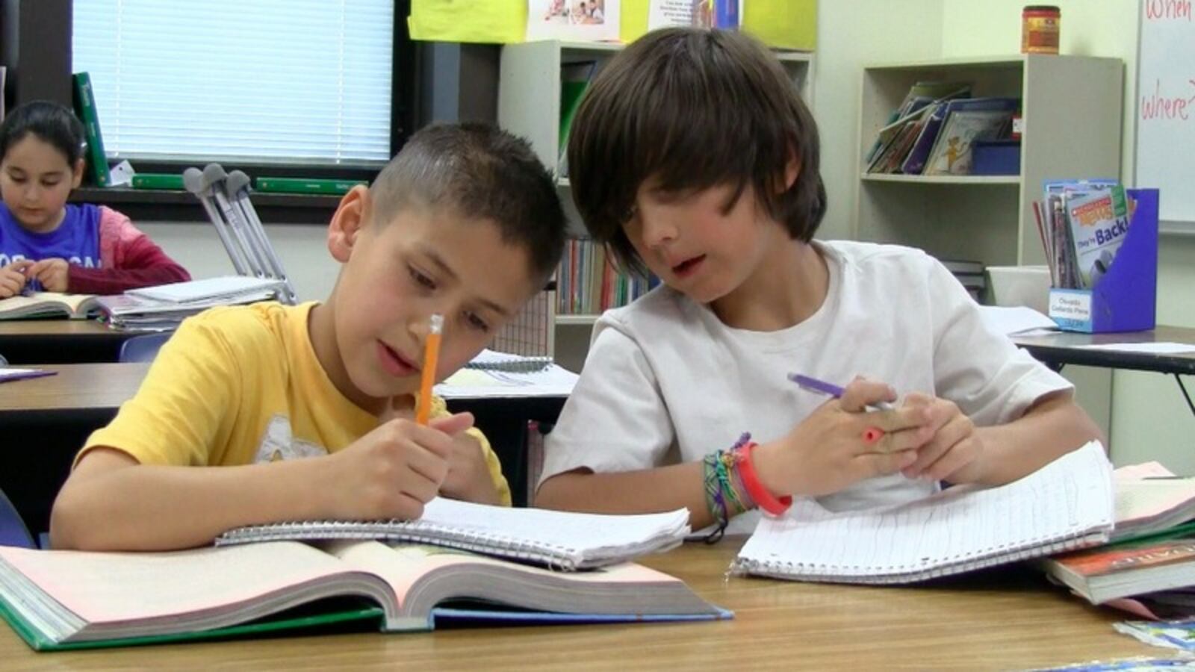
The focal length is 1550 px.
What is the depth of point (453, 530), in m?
0.94
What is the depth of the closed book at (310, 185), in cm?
469.9
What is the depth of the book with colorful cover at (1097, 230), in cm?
318.4
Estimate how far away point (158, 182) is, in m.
4.50
